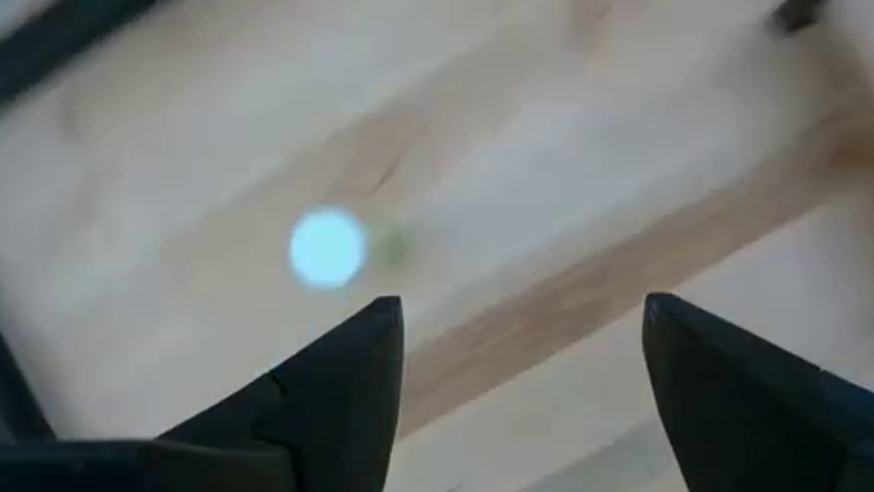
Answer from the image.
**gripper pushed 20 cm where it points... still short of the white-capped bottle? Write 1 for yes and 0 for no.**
0

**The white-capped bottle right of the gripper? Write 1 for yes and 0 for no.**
0

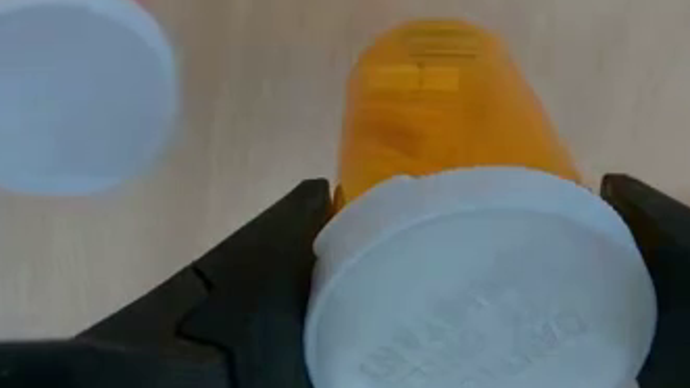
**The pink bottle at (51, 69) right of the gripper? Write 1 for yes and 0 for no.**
0

